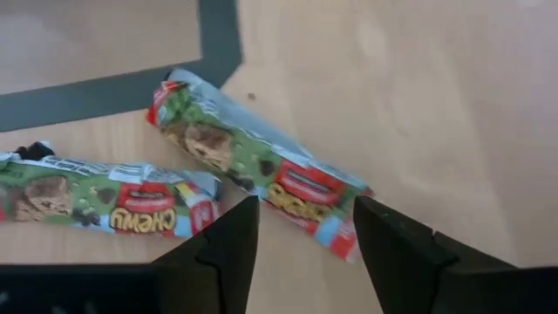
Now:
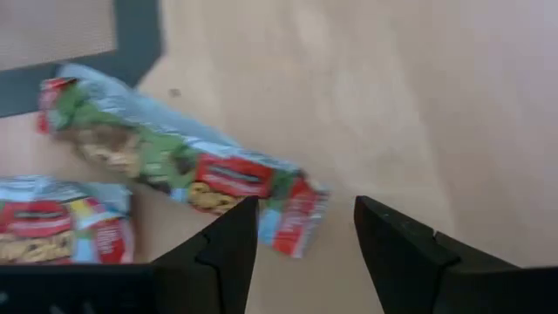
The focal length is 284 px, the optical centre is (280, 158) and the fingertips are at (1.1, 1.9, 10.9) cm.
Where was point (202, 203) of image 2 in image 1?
[277, 202]
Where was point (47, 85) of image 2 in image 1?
[164, 87]
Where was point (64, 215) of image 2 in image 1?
[167, 196]
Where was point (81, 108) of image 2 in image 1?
[188, 108]
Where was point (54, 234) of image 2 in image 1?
[158, 211]
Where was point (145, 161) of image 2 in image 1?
[235, 160]
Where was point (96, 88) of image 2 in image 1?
[197, 91]
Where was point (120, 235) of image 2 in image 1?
[211, 214]
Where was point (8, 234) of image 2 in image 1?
[123, 208]
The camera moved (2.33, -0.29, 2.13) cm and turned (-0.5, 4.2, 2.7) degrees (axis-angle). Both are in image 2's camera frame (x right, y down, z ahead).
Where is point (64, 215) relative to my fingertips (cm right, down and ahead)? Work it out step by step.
Same point in image 1: (167, 196)
Lens distortion: small
Without the rotation = (167, 196) rotated by (0.5, -4.2, -2.7) degrees = (144, 201)
Parallax in x = 144 - 64 = 80 px
Pixels from centre = 144 - 280 = -136 px
Depth = (focal length * move right - pixels from centre * move ahead) / parallax = (284 * 2.33 - (-136) * 2.13) / 80 = (661.72 - (-289.68)) / 80 = 951.4 / 80 = 11.9 cm
Right of the camera = (x - centre x) * depth / focal length = (64 - 280) * 11.9 / 284 = -9.1 cm
Down from the camera = (y - centre y) * depth / focal length = (215 - 158) * 11.9 / 284 = 2.4 cm
From the fingertips = (right, down, depth) - fingertips = (-9.1, 2.4, 11.9) - (1.1, 1.9, 10.9) = (-10.2, 0.5, 1.0) cm
Would closing now pinch that exact spot? no
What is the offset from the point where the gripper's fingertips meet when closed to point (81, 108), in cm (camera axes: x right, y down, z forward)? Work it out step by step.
Same point in image 1: (188, 108)
Lens distortion: small
Without the rotation = (188, 108) rotated by (0.5, -4.2, -2.7) degrees = (162, 109)
Parallax in x = 162 - 81 = 81 px
Pixels from centre = 162 - 280 = -118 px
Depth = (focal length * move right - pixels from centre * move ahead) / parallax = (284 * 2.33 - (-118) * 2.13) / 81 = (661.72 - (-251.34)) / 81 = 913.06 / 81 = 11.3 cm
Right of the camera = (x - centre x) * depth / focal length = (81 - 280) * 11.3 / 284 = -7.9 cm
Down from the camera = (y - centre y) * depth / focal length = (108 - 158) * 11.3 / 284 = -2.0 cm
From the fingertips = (right, down, depth) - fingertips = (-7.9, -2.0, 11.3) - (1.1, 1.9, 10.9) = (-9.0, -3.9, 0.4) cm
Would closing now pinch that exact spot? no
